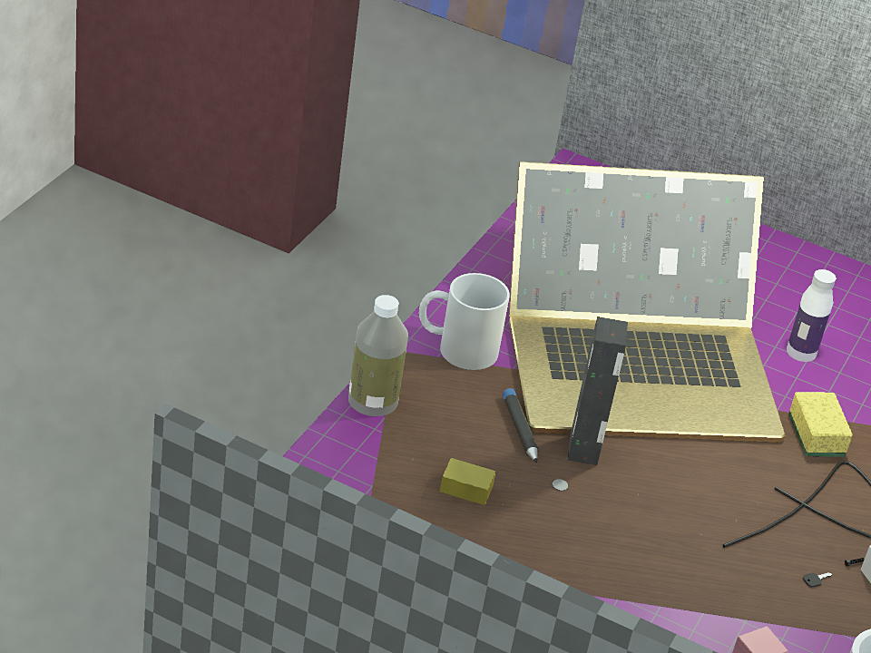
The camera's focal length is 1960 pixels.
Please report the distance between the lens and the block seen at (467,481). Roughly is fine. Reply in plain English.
Roughly 8 feet.
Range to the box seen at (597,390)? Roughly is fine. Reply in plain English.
It's roughly 8 feet from the lens.
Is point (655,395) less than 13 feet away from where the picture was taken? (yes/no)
Yes
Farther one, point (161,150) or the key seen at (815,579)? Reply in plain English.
Looks like point (161,150).
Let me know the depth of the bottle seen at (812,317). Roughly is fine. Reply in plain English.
Looks like 9 feet.
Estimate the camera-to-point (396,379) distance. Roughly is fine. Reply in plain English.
Estimated at 8 feet.
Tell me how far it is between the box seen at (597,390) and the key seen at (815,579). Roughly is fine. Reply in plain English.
Straight line: 1 foot.
